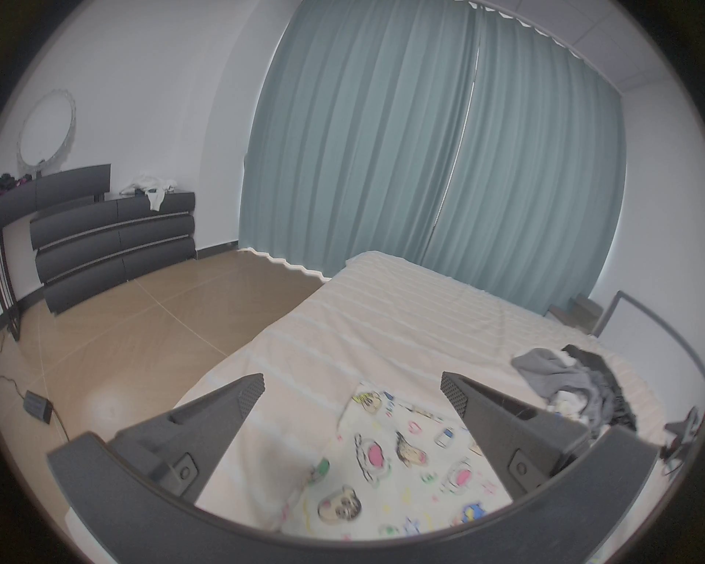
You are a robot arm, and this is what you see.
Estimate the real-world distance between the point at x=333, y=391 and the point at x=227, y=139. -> Close to 72.4 in.
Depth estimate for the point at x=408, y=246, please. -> The depth is 51.5 in.
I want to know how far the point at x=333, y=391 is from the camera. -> It's 10.6 in away.
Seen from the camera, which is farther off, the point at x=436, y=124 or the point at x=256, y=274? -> Farther: the point at x=256, y=274
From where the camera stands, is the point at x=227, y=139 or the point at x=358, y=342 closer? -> The point at x=358, y=342, I think.
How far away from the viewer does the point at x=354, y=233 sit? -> It's 56.0 in away.
